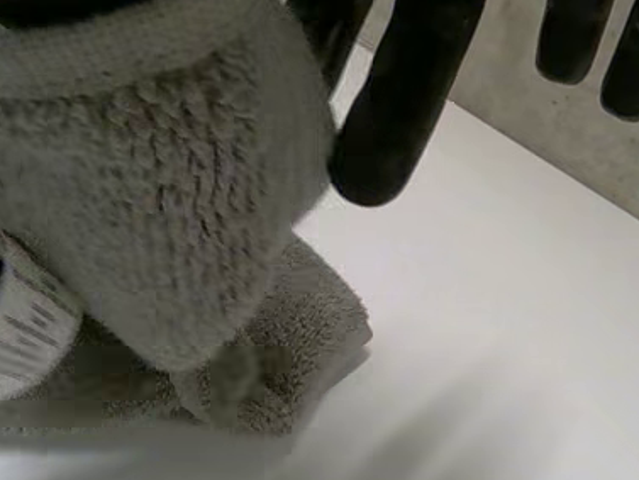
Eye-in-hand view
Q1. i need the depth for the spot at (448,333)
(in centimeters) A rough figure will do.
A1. Approximately 44 cm.

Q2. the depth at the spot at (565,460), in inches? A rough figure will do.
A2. Depth: 15 in.

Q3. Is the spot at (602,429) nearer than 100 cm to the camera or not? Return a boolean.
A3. true

